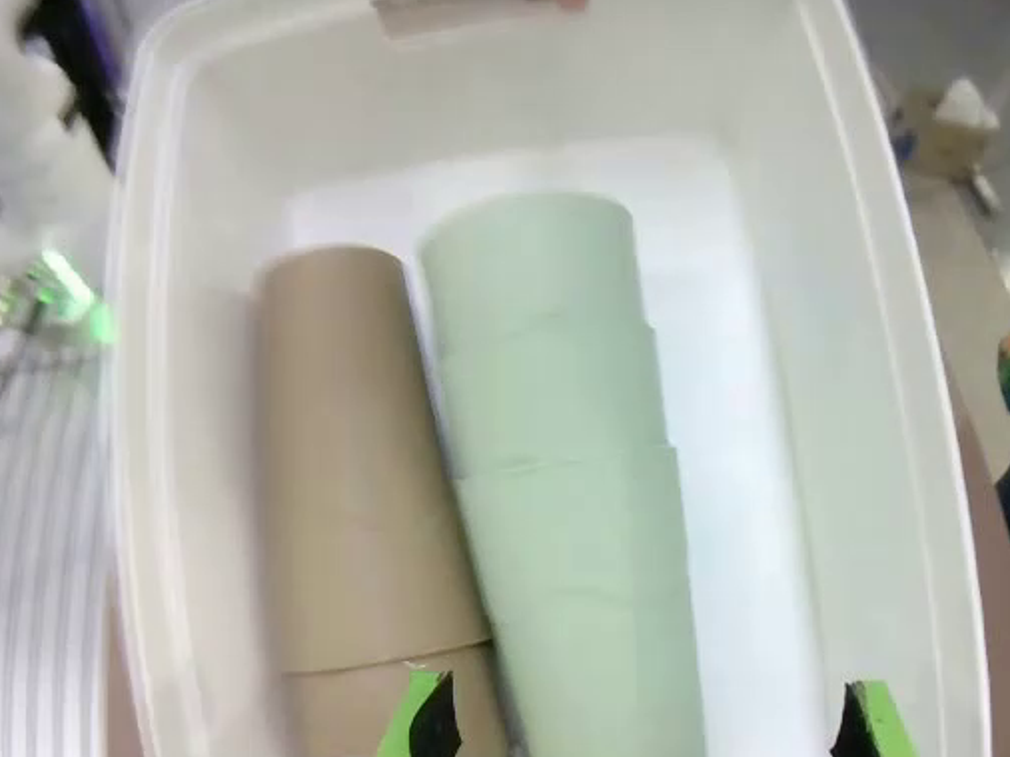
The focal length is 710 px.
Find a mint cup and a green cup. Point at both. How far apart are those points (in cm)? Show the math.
Mint cup: at (513, 262), depth ≈ 21.2 cm
Green cup: at (553, 392), depth ≈ 21.2 cm
Offset in the image plane ≈ 4.3 cm
Depth offset = 21.2 − 21.2 = 0.0 cm
Distance = √(offset in the image plane² + depth offset²) = √(4.3² + 0.0²) = 4.3 cm
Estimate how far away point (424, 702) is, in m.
0.12
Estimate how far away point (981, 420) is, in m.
1.59
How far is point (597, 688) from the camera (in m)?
0.21
